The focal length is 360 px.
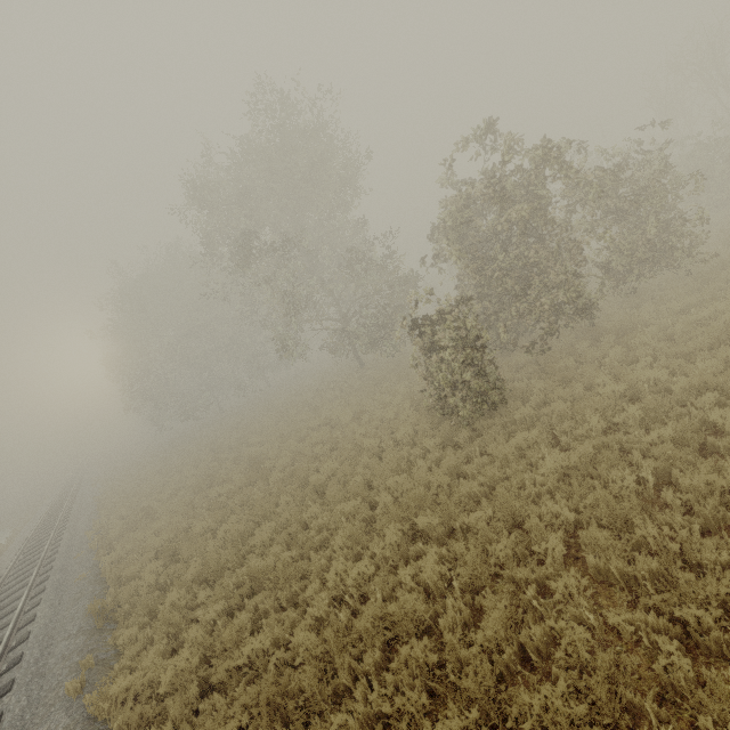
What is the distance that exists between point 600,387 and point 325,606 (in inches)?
315

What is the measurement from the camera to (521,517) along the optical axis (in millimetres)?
6422

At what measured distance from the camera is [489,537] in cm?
623

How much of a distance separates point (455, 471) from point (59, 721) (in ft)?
29.2

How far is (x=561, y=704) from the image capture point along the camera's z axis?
3.53 m

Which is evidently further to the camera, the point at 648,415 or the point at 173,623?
the point at 173,623

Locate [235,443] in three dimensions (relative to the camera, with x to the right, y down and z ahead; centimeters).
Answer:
(-791, 477, 2230)

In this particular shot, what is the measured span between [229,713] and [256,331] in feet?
111

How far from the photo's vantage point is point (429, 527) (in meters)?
7.13

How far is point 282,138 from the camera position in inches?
818

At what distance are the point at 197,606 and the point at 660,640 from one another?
8.90 metres

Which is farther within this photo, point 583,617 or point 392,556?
point 392,556

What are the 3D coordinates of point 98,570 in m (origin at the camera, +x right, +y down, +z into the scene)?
(-9.49, 7.34, 13.01)

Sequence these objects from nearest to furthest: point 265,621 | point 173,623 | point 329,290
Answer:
point 265,621 → point 173,623 → point 329,290

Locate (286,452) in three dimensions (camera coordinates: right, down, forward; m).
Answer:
(-3.39, 3.78, 15.82)

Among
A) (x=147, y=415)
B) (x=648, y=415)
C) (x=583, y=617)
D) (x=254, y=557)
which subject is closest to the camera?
(x=583, y=617)

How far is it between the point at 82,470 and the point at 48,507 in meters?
23.9

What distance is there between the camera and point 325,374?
3084cm

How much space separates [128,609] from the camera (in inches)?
384

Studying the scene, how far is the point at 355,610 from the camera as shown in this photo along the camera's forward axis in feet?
21.4

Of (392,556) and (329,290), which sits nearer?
(392,556)

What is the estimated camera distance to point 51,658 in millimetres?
8664

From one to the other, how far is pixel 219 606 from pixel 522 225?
12.2 m
